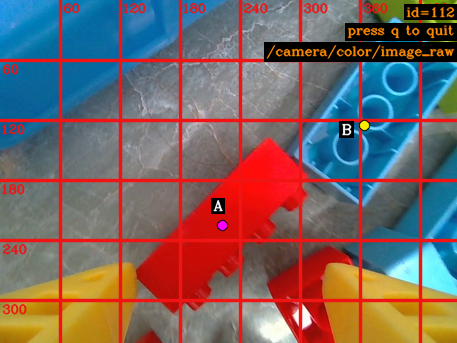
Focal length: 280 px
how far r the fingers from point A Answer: 0.018 m
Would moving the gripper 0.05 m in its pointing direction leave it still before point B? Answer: no
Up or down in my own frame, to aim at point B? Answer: up
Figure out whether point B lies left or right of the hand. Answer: right
